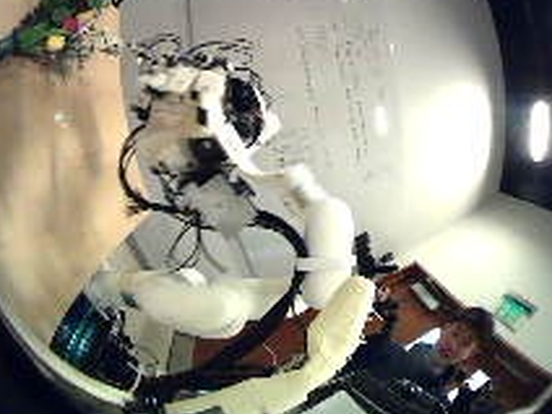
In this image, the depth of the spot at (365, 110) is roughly 38.8 inches.
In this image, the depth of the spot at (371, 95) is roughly 37.2 inches.
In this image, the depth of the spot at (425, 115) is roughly 39.9 inches.
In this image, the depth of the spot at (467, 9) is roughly 21.8 inches.
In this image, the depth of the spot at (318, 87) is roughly 36.3 inches.
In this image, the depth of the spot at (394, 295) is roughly 52.4 inches.
